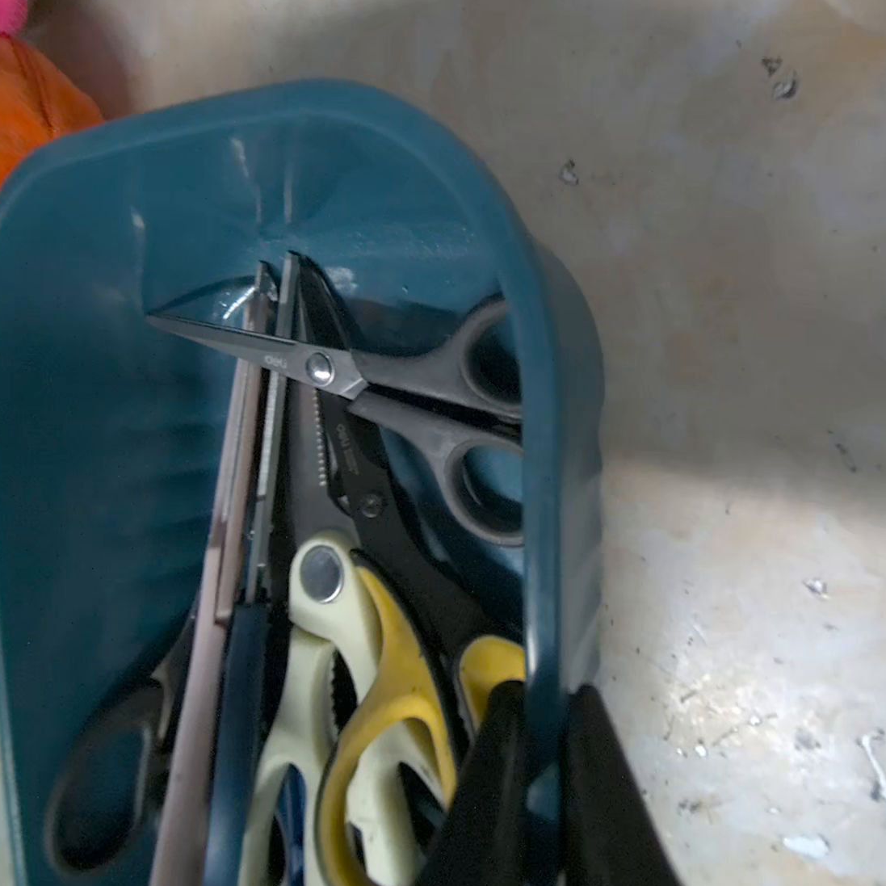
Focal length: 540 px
how far do I still have to push forward to be even with the storage box @ 83,435
Give it in centimetres. Round it.
Answer: Estimated 7 cm.
State the lateral offset of the storage box @ 83,435 with respect to the gripper tips. Give it in centimetres. Round it.
Answer: It's 12 cm left.
how about the storage box @ 83,435, up or down from the gripper axis in the gripper cam?
Answer: It has to go up to point at the storage box @ 83,435.
